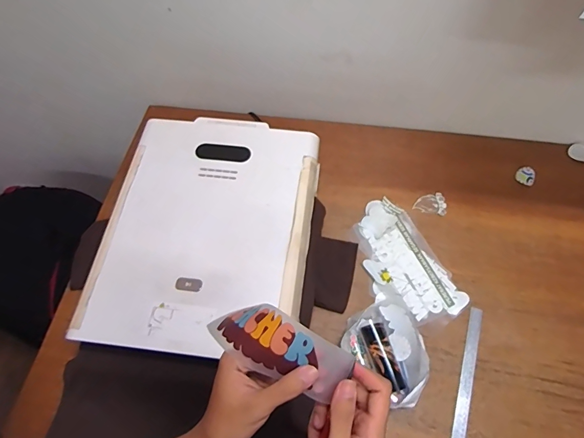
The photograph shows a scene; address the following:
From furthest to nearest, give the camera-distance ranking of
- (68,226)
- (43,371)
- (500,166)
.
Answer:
(68,226) > (500,166) > (43,371)

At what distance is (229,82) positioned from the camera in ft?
3.694

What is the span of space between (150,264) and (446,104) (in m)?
0.856

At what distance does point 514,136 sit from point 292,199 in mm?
687

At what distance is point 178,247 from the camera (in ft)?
2.422

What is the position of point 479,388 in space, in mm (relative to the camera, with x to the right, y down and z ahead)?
(386, 348, 775)

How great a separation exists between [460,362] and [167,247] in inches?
25.50

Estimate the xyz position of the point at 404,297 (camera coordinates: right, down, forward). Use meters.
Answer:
(0.256, 0.177, 0.858)

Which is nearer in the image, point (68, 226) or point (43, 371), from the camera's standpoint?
point (43, 371)

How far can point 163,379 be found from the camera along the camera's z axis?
0.673 m

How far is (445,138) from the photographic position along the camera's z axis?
1074 mm

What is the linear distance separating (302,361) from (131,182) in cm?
61.6

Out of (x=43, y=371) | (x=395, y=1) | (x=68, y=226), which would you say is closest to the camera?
(x=43, y=371)

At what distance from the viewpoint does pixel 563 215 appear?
3.097ft

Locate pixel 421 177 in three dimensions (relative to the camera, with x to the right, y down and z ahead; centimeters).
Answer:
(34.9, -11.1, 101.7)

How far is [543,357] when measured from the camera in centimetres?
78.8

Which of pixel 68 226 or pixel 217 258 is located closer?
pixel 217 258

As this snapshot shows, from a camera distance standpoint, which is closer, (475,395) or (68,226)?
(475,395)

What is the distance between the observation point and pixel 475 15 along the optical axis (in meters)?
0.872

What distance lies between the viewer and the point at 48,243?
5.264 feet

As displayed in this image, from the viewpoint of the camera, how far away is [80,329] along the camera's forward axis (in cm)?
68.7

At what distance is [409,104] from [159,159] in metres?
0.689

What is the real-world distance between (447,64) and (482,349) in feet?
2.278
